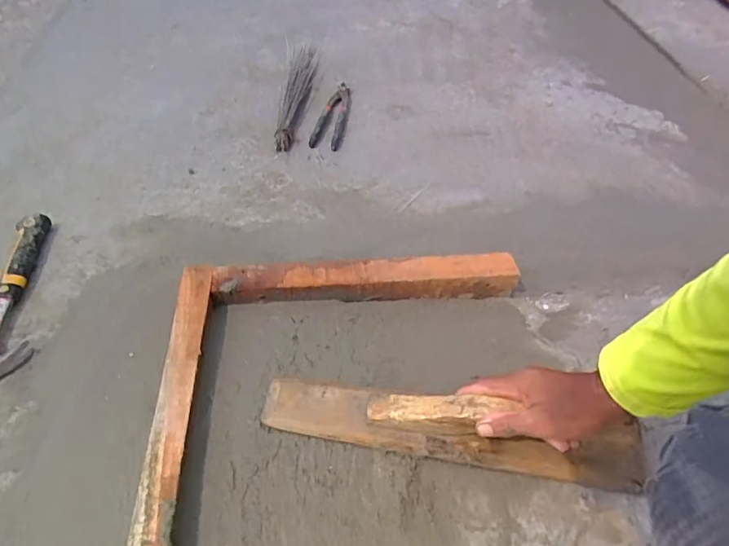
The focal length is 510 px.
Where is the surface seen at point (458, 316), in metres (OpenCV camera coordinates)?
(0.120, 0.056, 0.658)

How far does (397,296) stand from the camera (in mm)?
672

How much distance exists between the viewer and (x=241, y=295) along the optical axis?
646mm

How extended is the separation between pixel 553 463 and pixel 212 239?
0.554 metres

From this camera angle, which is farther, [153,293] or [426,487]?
[153,293]

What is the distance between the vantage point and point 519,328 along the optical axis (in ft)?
2.129

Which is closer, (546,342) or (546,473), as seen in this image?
(546,473)

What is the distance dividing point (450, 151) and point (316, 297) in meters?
0.451

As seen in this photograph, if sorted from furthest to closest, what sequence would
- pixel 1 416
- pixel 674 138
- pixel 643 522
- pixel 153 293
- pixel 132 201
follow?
pixel 674 138 → pixel 132 201 → pixel 153 293 → pixel 1 416 → pixel 643 522

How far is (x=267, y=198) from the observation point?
85.4 centimetres

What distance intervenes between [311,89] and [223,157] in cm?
27.8

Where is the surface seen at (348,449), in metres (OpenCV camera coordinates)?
(-0.017, 0.184, 0.535)

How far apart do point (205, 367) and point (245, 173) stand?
0.429 meters

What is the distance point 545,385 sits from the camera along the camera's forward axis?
0.484 m

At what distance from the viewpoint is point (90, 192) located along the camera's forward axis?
2.837 feet

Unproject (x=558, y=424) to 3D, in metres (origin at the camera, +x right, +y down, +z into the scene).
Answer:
(0.176, 0.138, 0.468)

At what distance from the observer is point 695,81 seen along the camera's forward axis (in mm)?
1124

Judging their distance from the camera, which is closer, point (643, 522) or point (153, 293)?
point (643, 522)

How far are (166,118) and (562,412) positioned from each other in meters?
0.934

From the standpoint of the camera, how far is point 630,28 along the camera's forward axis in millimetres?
1280

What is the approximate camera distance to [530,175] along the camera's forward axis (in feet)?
2.975

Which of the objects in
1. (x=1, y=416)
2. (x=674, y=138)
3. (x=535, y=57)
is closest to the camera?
(x=1, y=416)

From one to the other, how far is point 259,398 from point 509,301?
34.1 centimetres
